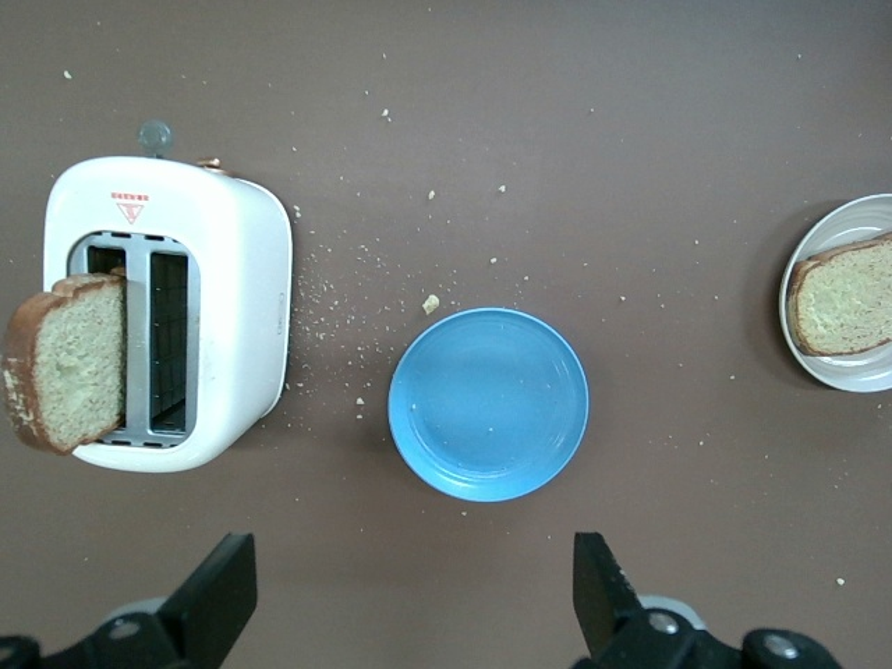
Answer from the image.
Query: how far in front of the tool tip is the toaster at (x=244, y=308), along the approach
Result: 23.3 cm.
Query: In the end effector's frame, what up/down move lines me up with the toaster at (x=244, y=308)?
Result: Up by 6.5 cm.
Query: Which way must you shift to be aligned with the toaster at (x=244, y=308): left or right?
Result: Left.
